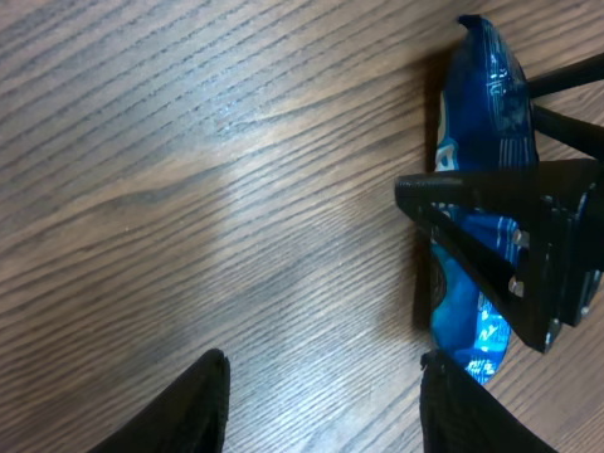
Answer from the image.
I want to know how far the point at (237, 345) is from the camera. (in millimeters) Roughly 207 mm from the viewpoint.
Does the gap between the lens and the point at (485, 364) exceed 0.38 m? Nope.
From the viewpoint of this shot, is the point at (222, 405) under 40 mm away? Nope.
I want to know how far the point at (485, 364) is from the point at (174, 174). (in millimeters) Straight line: 175 mm.
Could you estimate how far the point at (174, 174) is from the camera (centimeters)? Its depth is about 18.9 cm.
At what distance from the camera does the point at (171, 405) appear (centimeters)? Depth: 6.7 cm.
